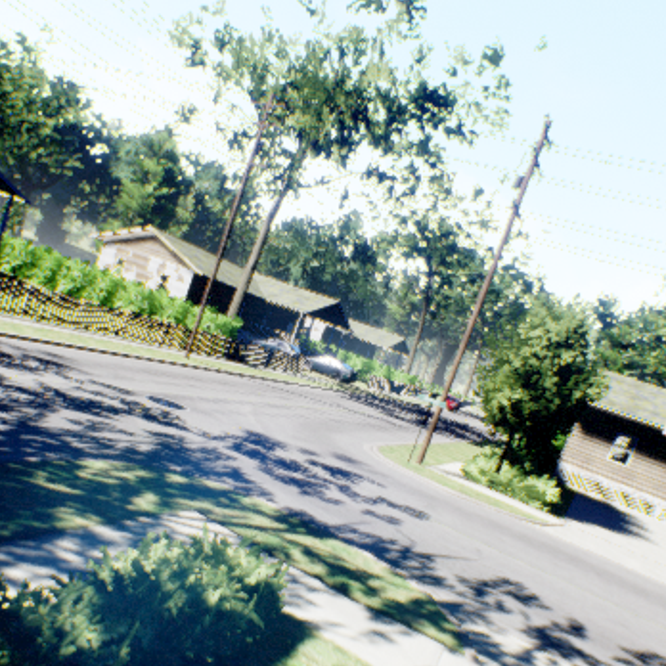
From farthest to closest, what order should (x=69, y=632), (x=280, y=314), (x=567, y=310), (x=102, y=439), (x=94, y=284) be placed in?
(x=280, y=314) → (x=94, y=284) → (x=567, y=310) → (x=102, y=439) → (x=69, y=632)

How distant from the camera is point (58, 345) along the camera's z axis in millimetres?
19265

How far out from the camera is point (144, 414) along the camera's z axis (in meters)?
13.9

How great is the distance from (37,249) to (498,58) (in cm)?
2950

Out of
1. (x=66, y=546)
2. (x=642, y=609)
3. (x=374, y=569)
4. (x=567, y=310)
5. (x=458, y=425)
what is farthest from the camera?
(x=458, y=425)

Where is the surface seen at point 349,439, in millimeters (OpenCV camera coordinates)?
(544, 3809, 21178)

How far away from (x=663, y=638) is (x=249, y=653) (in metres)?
8.96

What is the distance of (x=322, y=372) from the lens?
50777 millimetres

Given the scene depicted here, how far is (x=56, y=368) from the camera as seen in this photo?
1565 cm

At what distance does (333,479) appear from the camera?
14.2 metres

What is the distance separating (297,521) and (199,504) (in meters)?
1.73

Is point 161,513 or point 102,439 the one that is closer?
point 161,513

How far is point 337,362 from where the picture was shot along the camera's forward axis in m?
50.6

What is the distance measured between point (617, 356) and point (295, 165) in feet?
162

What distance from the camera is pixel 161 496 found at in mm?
8712

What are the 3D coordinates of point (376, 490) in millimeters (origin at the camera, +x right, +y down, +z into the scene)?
(1030, 3891, 14564)

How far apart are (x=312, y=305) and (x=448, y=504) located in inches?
1676

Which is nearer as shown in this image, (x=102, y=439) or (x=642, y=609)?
(x=102, y=439)

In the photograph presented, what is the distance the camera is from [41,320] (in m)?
22.7

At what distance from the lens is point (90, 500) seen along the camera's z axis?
766 cm

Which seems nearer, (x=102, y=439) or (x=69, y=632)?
(x=69, y=632)

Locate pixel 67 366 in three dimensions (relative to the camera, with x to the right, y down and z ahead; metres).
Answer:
(-7.23, 0.98, 16.45)

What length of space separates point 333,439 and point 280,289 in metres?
41.8
